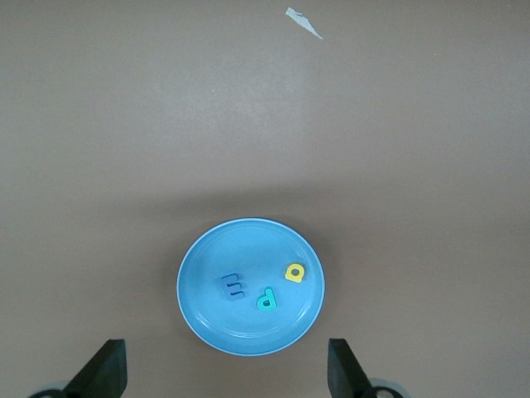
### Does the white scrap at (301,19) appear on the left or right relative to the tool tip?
right

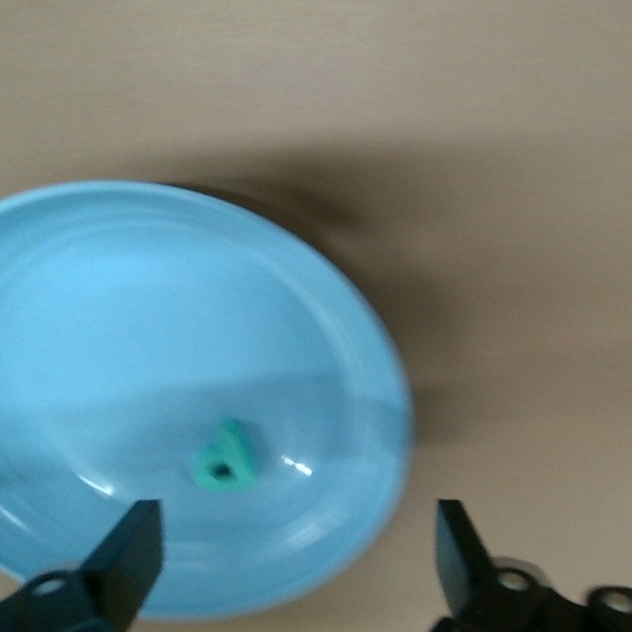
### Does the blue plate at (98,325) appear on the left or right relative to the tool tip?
left

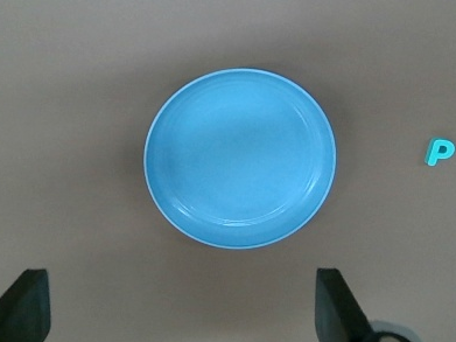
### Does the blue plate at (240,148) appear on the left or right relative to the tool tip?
right

